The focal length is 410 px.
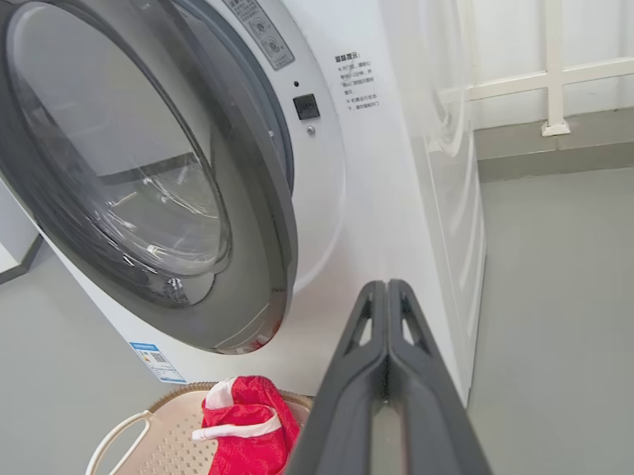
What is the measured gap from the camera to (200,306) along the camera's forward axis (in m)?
0.522

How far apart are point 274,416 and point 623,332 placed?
0.545m

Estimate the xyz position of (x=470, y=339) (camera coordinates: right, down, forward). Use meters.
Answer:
(0.234, 0.157, 0.597)

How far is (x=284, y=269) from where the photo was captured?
351 millimetres

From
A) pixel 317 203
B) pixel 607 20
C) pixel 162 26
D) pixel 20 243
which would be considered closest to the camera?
pixel 162 26

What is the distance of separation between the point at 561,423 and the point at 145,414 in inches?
22.62

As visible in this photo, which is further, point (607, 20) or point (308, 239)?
point (607, 20)

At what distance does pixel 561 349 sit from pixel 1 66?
831 mm

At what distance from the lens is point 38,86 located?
19.19 inches

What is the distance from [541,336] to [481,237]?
0.743 ft

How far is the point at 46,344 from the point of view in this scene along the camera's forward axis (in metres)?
1.170

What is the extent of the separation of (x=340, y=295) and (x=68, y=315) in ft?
3.548

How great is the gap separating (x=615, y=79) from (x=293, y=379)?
1.172 m

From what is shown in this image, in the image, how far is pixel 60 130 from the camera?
1.770ft

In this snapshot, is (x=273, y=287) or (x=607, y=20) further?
(x=607, y=20)

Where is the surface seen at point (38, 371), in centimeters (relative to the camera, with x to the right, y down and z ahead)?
(-67.4, 32.6, 106.9)

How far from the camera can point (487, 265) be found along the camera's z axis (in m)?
0.829

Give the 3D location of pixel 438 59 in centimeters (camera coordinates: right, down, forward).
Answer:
(14.5, -21.5, 46.3)

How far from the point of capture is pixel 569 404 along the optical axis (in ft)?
1.721

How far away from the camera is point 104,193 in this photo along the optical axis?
1.923ft

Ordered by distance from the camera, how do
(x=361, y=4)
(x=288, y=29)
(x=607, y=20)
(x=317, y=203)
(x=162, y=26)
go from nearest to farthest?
(x=162, y=26) < (x=361, y=4) < (x=288, y=29) < (x=317, y=203) < (x=607, y=20)

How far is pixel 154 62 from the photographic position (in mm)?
284

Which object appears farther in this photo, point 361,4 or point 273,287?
point 273,287
